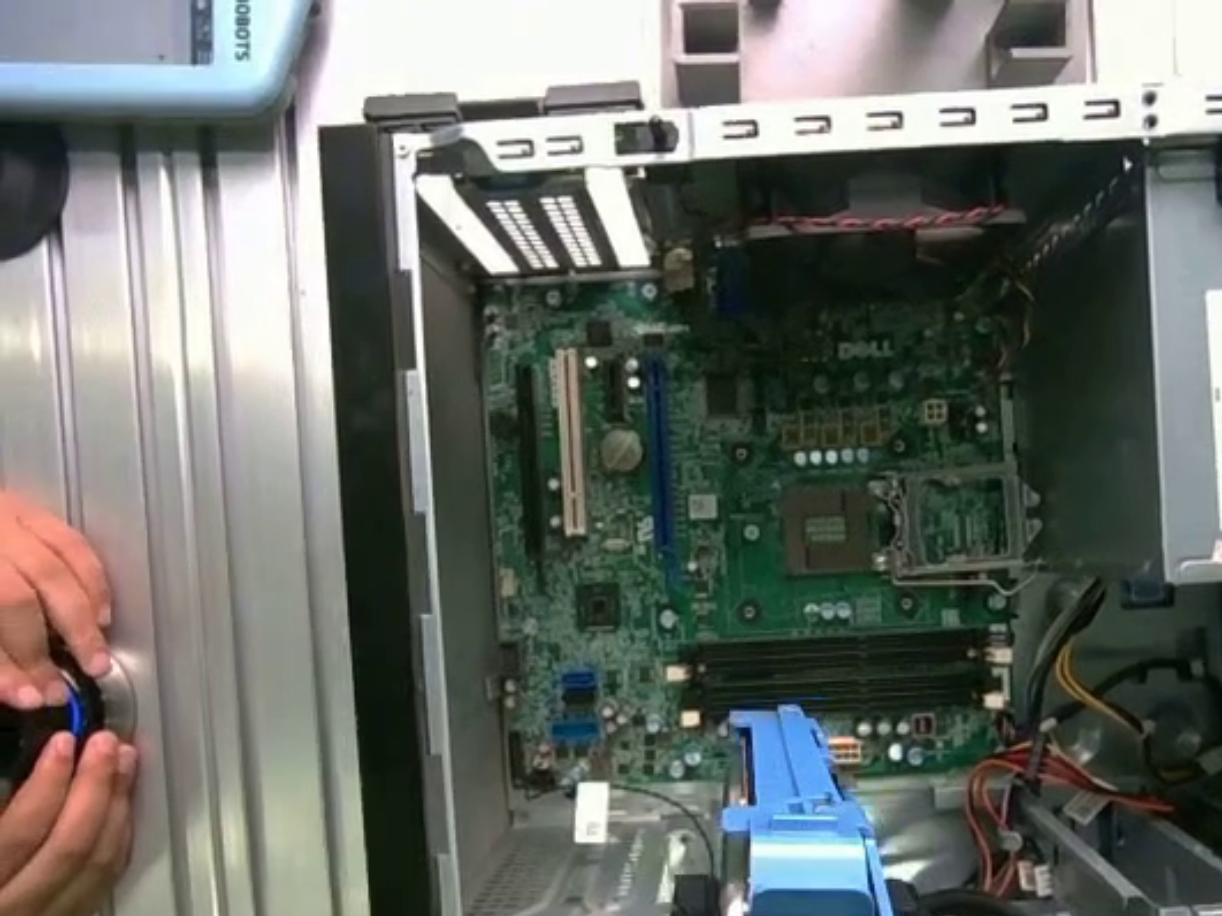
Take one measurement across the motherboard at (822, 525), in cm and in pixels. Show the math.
True size ≈ 24.7 cm
Edges: (494, 533), (1030, 521)
Size in the image = sqrt((1030 - 494)^2 + (533 - 521)^2) = 536 px
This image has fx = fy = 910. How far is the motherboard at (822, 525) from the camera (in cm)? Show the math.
Depth = focal length * true size / size in the image = 910 * 24.7 / 536 = 41.9 cm
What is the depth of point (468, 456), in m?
0.406
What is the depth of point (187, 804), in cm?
45.5
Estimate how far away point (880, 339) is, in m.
0.429
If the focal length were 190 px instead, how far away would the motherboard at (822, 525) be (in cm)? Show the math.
Depth = focal length * true size / size in the image = 190 * 24.7 / 536 = 8.8 cm
